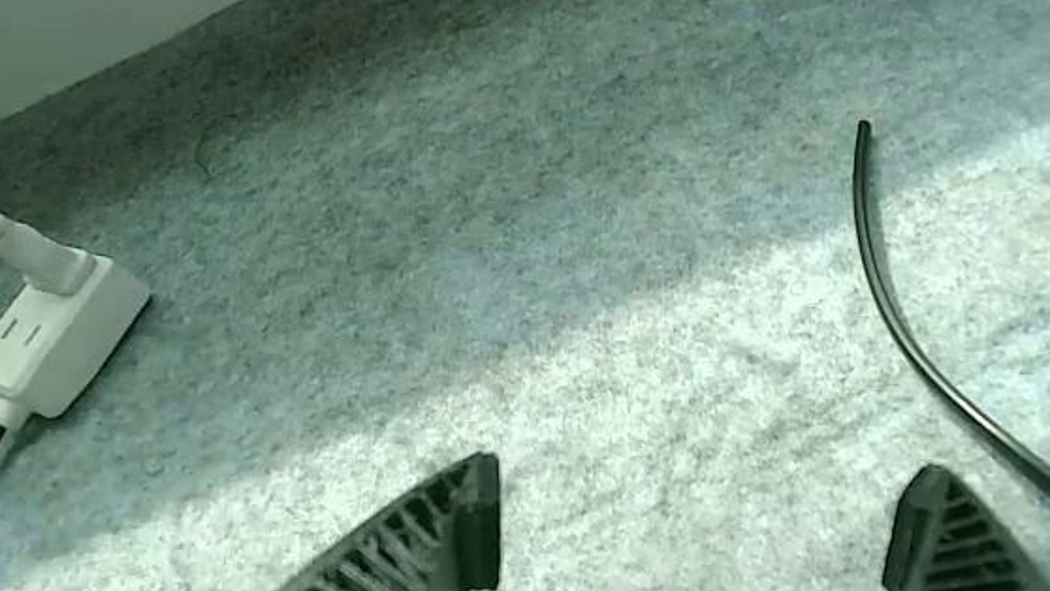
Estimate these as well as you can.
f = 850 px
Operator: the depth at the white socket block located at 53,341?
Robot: 25.2 cm
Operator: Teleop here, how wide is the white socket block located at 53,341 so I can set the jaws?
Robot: 3.3 cm
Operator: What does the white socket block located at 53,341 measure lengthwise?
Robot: 4.9 cm
